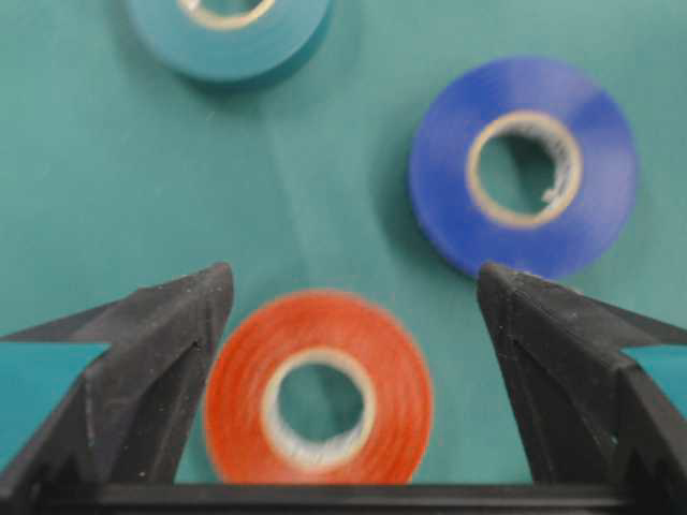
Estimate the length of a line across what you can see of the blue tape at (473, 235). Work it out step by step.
Actual span ≈ 7.4 cm
Edges: (410, 163), (637, 170)
Apparent span = sqrt((637 - 410)^2 + (170 - 163)^2) = 227 px
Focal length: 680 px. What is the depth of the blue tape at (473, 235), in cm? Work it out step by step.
Depth = focal length * actual span / apparent span = 680 * 7.4 / 227 = 22.2 cm
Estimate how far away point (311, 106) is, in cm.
24.7
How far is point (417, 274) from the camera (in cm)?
24.2
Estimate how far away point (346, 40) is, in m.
0.248
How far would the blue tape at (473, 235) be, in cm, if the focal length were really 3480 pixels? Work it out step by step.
Depth = focal length * actual span / apparent span = 3480 * 7.4 / 227 = 113.4 cm
